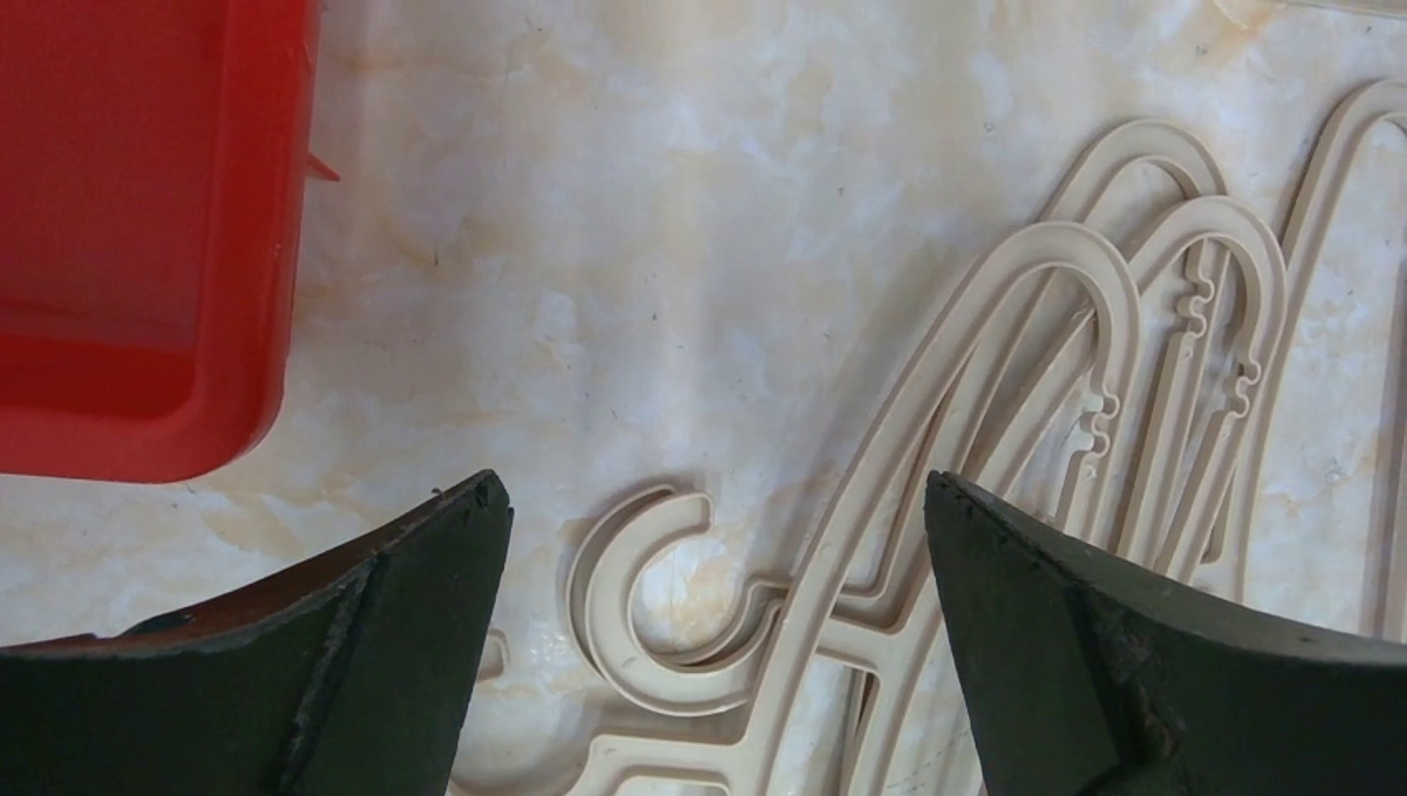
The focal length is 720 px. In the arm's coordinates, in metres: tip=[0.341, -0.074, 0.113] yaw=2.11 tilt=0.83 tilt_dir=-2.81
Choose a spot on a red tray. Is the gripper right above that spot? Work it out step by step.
Red tray: at (153, 87)
Going straight down, the gripper lands at: (651, 438)
Error right in the picture ~ -0.142 m
Error up in the picture ~ 0.102 m
Picture right, in the arm's axes = (cos(yaw), sin(yaw)) = (cos(2.11), sin(2.11)) = (-0.513, 0.858)
Picture up, in the arm's axes = (-sin(yaw), cos(yaw)) = (-0.858, -0.513)
Move = error right * picture right + error up * picture up = -0.142 * (-0.513, 0.858) + 0.102 * (-0.858, -0.513) = (-0.015, -0.174) m
Target = tip + move = (0.341, -0.074) + (-0.015, -0.174) = (0.326, -0.248) m
Distance to move = sqrt((-0.015)**2 + (-0.174)**2) = 0.175 m
Lined up (within 0.02 m)? 0.175 >= 0.02, so no
